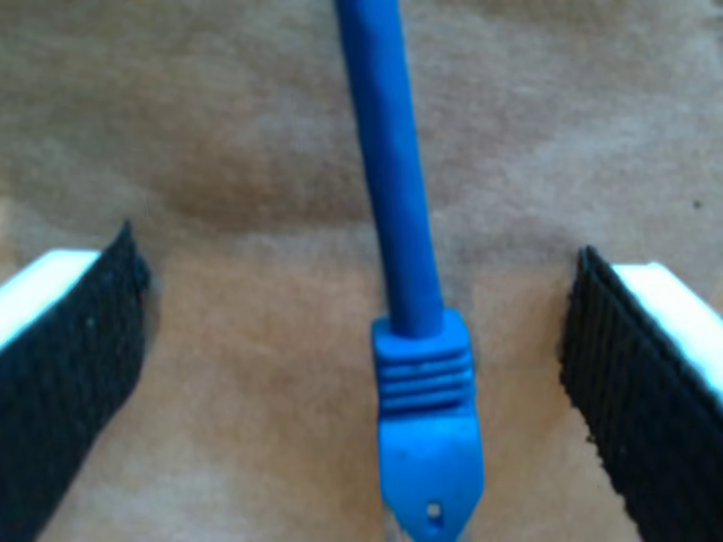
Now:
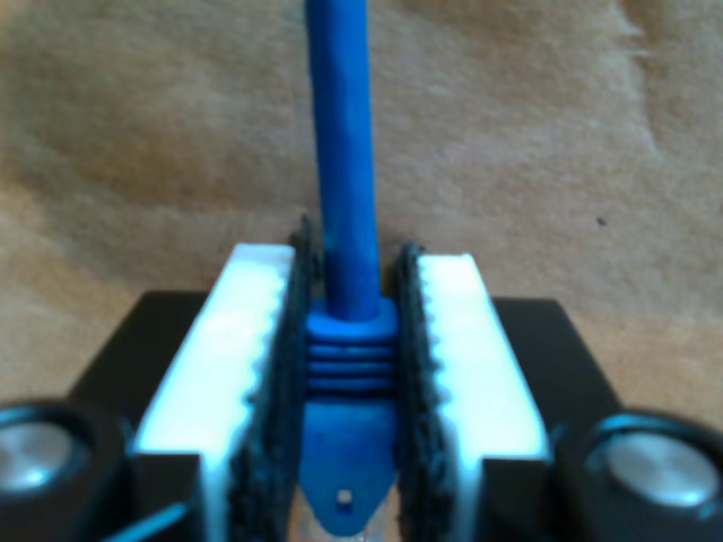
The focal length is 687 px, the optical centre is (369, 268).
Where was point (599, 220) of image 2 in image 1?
[695, 203]
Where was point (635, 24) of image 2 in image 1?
[719, 5]
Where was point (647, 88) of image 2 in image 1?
out of view
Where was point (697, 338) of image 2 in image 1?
out of view
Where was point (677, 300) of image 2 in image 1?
out of view
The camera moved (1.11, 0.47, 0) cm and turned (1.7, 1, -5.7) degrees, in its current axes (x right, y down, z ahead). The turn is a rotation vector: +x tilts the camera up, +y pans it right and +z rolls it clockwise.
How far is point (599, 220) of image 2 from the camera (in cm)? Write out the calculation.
Match in image 1: (695, 203)
Lens distortion: small
Corrected for the turn = (695, 203) rotated by (-1.7, -1, 5.7) degrees = (684, 256)
Shift in x = 684 - 599 = 85 px
Pixels from centre = 684 - 369 = 315 px
Depth = (focal length * move right - pixels from centre * move ahead) / shift = (687 * 1.11 - 315 * 0) / 85 = (762.57 - 0) / 85 = 762.57 / 85 = 9.0 cm
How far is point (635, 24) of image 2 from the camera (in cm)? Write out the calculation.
Match in image 1: (719, 5)
Lens distortion: small
Corrected for the turn = (719, 5) rotated by (-1.7, -1, 5.7) degrees = (723, 65)
Shift in x = 723 - 635 = 88 px
Pixels from centre = 723 - 369 = 354 px
Depth = (focal length * move right - pixels from centre * move ahead) / shift = (687 * 1.11 - 354 * 0) / 88 = (762.57 - 0) / 88 = 762.57 / 88 = 8.7 cm
